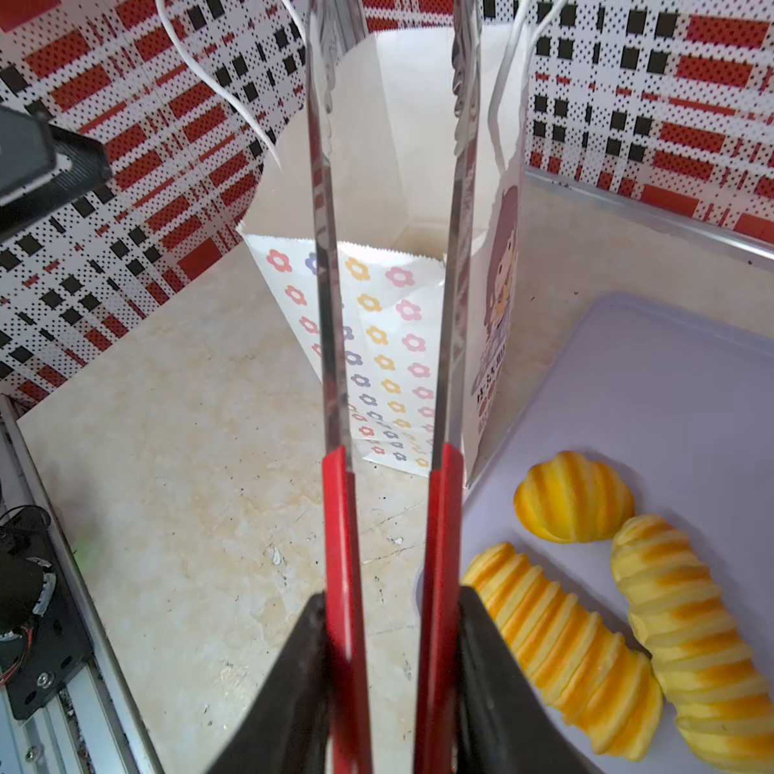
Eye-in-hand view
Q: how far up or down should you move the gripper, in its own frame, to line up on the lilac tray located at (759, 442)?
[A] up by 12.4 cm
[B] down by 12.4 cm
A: B
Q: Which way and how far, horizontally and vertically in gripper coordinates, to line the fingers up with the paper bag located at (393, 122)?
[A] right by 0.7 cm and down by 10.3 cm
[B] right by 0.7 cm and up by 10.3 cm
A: B
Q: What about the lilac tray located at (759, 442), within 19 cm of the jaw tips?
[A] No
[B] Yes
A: A
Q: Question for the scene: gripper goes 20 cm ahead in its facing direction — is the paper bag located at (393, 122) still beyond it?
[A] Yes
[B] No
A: A
